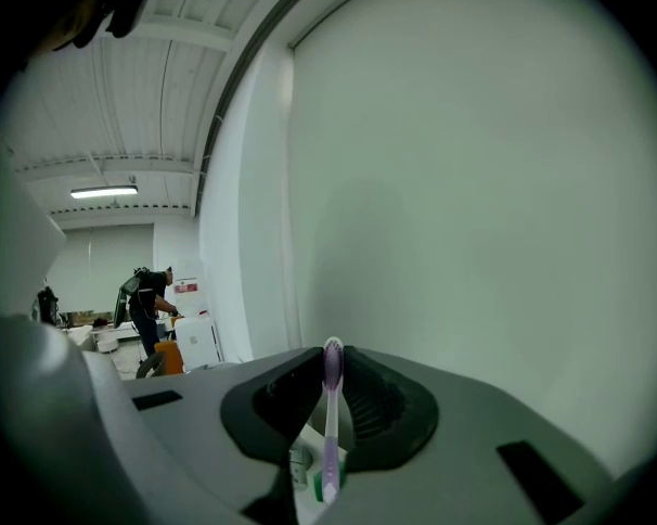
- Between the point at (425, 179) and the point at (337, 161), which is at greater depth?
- the point at (337, 161)
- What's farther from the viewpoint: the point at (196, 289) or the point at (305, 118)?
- the point at (196, 289)
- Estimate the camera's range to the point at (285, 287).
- 490 mm
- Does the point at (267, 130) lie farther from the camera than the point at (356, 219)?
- yes
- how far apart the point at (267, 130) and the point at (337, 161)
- 341 mm
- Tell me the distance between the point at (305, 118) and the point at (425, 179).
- 487 mm
